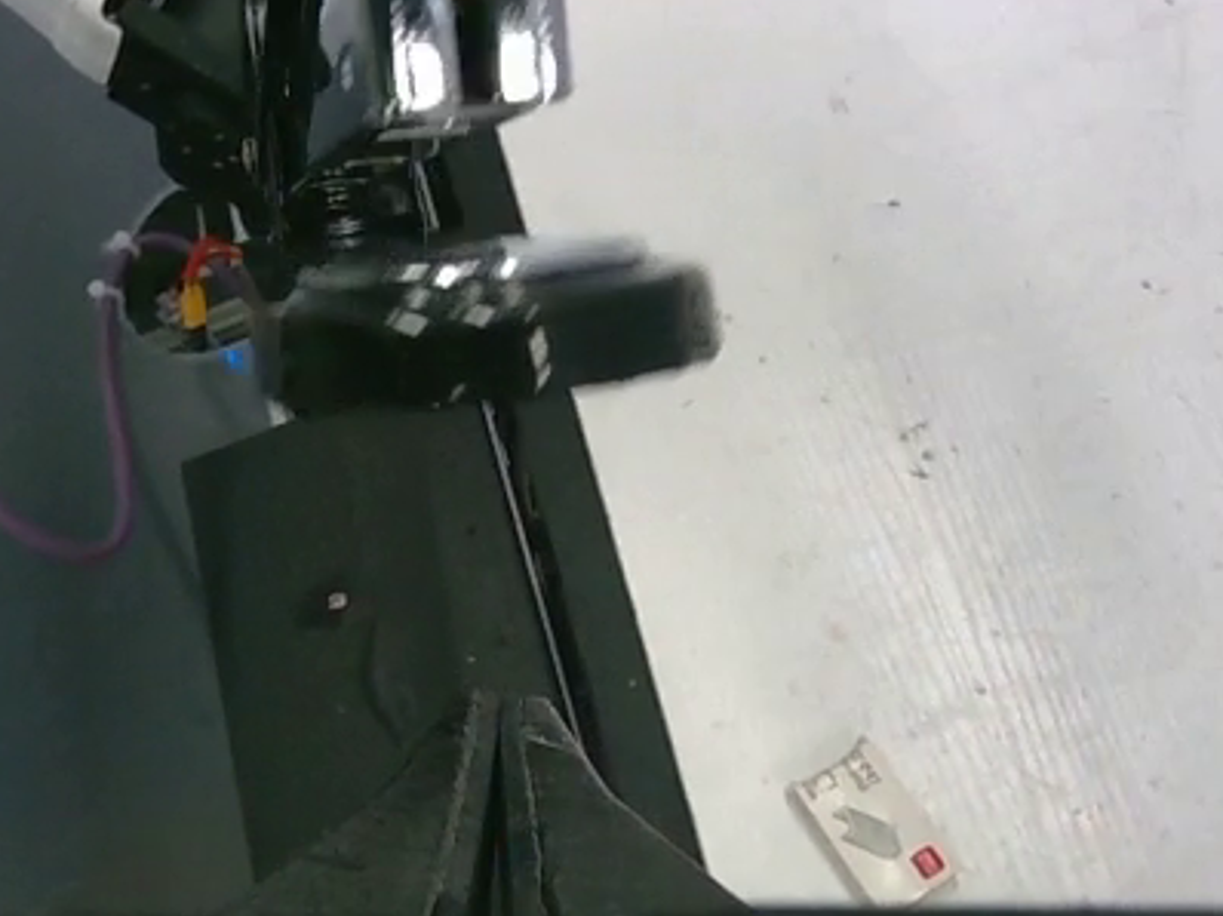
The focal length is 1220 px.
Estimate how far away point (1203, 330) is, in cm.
42.7
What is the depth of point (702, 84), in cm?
51.6
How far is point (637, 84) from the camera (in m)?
0.525
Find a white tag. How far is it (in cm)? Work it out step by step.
Location: (883, 840)
Opposite edges: (837, 858), (914, 803)
Apparent span = √((914 − 837)² + (858 − 803)²) = 95 px
Physical span ≈ 3.2 cm
Distance from the camera = focal length × physical span / apparent span = 1220 × 3.2 / 95 = 41.1 cm
